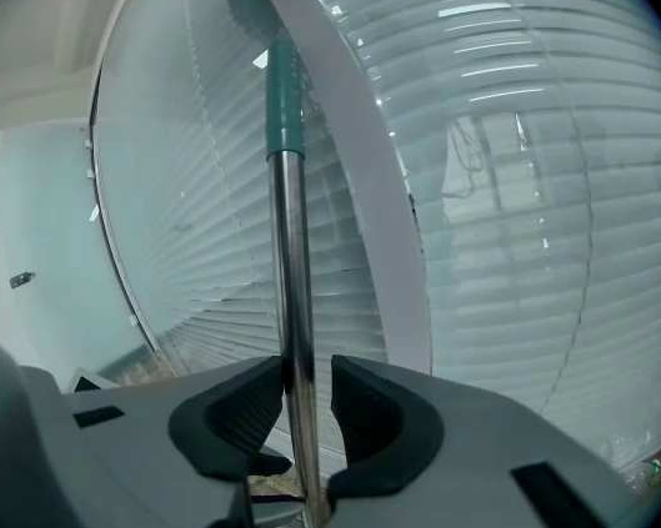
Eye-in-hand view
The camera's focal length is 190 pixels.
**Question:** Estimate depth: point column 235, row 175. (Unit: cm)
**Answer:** Approximately 18.2 cm.

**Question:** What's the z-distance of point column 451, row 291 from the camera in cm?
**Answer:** Around 13.4 cm.

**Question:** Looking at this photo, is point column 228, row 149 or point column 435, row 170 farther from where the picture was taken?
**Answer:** That's point column 228, row 149.

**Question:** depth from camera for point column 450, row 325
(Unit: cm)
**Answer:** Its depth is about 14.2 cm.

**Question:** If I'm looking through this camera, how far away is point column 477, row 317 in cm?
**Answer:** Close to 13.1 cm.

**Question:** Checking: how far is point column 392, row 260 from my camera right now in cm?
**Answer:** The depth is 12.3 cm.

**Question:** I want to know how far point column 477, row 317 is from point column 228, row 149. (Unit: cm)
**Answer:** Roughly 29.2 cm in a straight line.

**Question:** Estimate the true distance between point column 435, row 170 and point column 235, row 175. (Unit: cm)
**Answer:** 19.2 cm or so.

